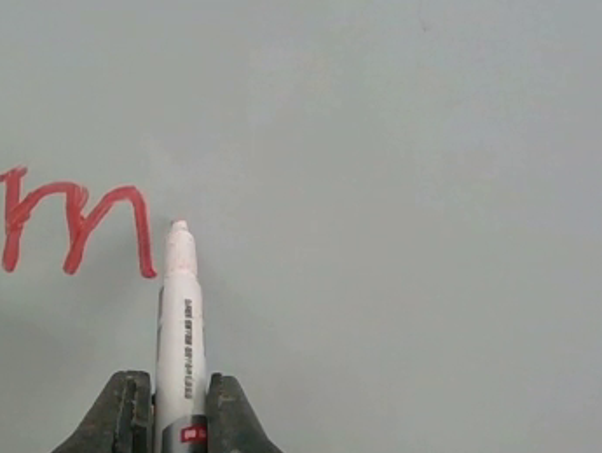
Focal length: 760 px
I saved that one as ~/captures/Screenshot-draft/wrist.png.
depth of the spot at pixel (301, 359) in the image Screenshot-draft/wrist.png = 9.3 inches
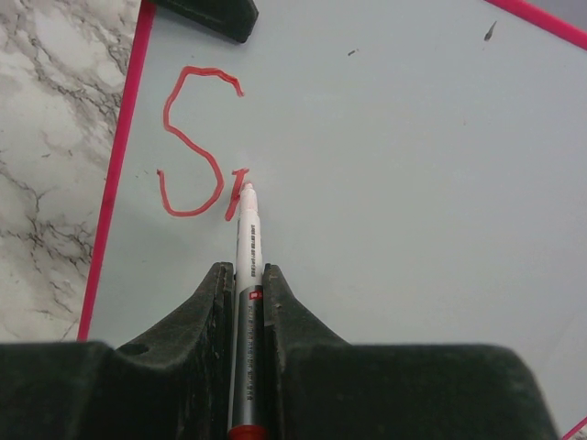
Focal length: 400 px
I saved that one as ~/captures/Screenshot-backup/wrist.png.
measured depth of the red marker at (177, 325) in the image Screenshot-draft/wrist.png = 6.0 inches
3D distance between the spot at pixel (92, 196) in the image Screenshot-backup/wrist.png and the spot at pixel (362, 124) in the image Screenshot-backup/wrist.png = 9.8 inches
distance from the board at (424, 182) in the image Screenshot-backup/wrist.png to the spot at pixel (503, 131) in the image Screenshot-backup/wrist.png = 1.8 inches
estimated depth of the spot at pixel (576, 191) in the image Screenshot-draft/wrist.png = 9.2 inches
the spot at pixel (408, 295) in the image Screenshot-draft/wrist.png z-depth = 9.3 inches
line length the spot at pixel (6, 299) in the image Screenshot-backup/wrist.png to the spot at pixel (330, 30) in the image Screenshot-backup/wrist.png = 11.3 inches
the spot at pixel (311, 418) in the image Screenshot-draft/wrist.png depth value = 9.8 inches
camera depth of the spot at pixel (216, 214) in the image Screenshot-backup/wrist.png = 8.2 inches
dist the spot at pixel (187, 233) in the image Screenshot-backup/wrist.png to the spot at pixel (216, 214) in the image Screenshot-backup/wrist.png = 0.8 inches
